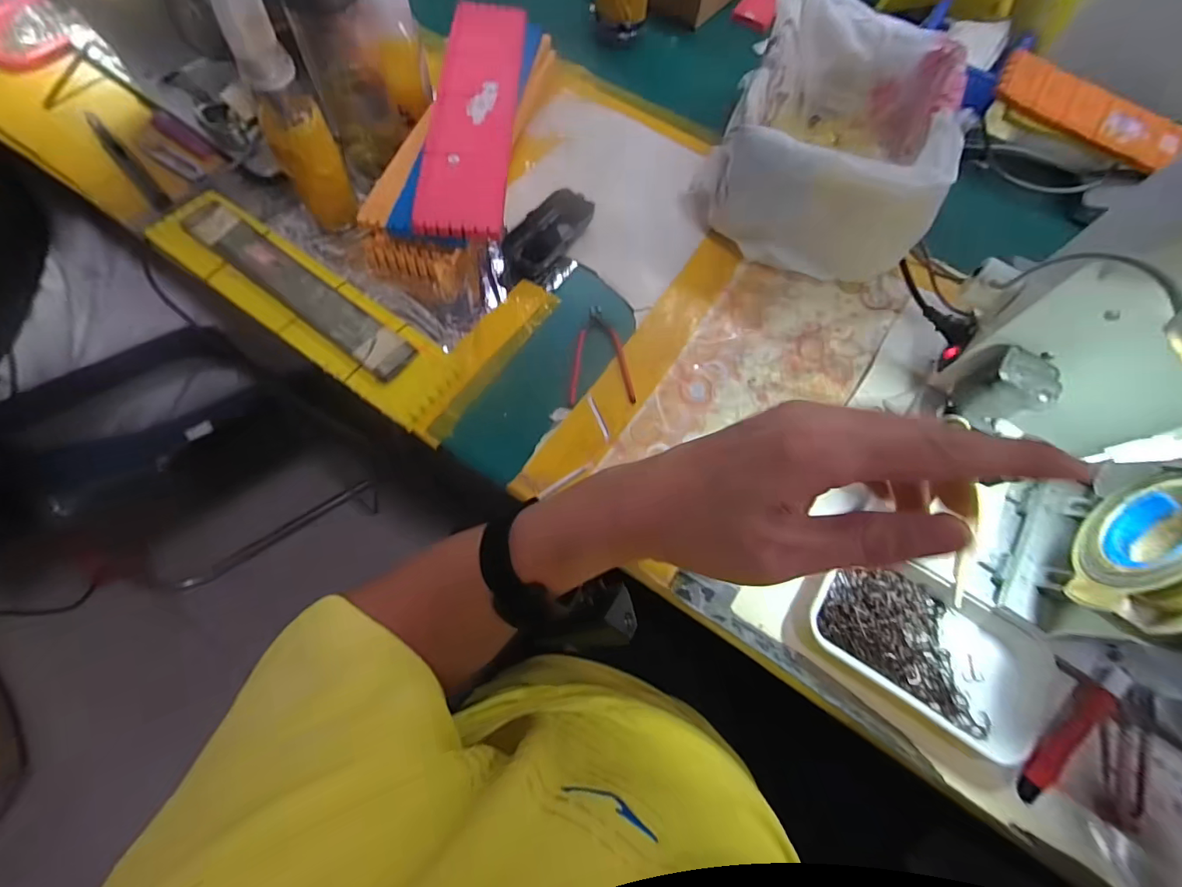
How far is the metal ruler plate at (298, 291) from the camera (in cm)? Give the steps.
Endpoints: (195, 211), (404, 368)
True size ~ 25.4 cm
Size in pixels = sqrt((404 - 195)**2 + (368 - 211)**2) = 261 px
Focal length ~ 500 px
Distance = focal length * true size / size in pixels = 500 * 25.4 / 261 = 48.7 cm
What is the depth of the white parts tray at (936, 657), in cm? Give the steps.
Endpoints: (821, 584), (1046, 725)
True size ~ 20.8 cm
Size in pixels = sqrt((1046 - 821)**2 + (725 - 584)**2) = 266 px
Distance = focal length * true size / size in pixels = 500 * 20.8 / 266 = 39.1 cm
